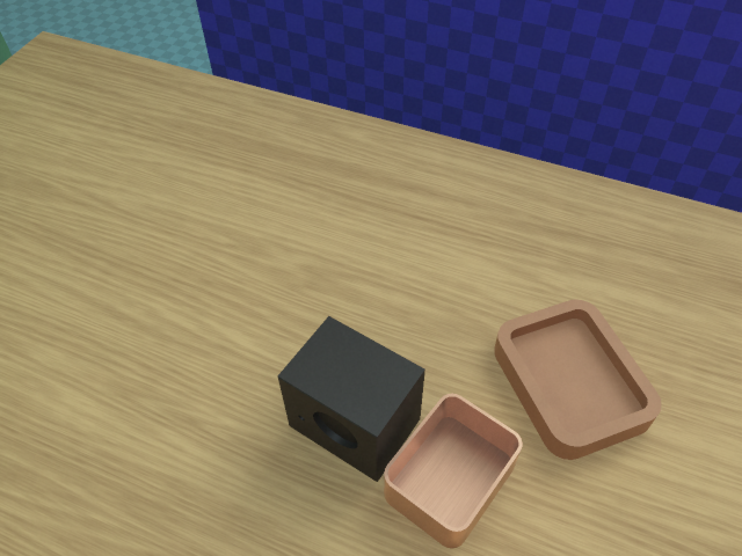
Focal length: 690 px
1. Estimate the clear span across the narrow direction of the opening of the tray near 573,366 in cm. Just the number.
5.3
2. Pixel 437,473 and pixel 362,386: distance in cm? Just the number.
7.3
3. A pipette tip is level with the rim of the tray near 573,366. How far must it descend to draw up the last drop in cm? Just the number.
1.0
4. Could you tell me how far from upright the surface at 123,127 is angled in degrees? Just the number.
90
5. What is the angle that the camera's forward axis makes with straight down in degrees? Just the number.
38
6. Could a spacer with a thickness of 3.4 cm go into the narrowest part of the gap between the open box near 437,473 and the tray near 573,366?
no
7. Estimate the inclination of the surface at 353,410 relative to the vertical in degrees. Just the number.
90
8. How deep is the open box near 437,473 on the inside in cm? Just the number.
2.5
